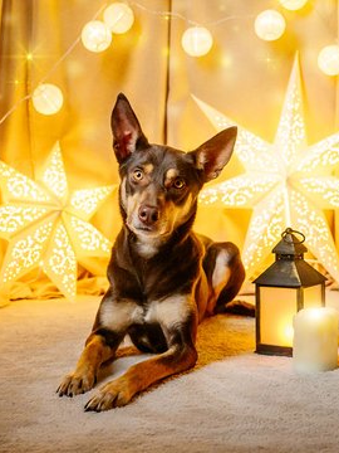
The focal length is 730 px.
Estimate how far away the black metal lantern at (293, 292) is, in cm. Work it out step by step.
Edge pixels: (287, 228), (287, 355)
Real size ≈ 39.0 cm
Size in the image = 355 − 228 = 127 px
Depth = focal length × real size / size in the image = 730 × 39.0 / 127 = 224.2 cm
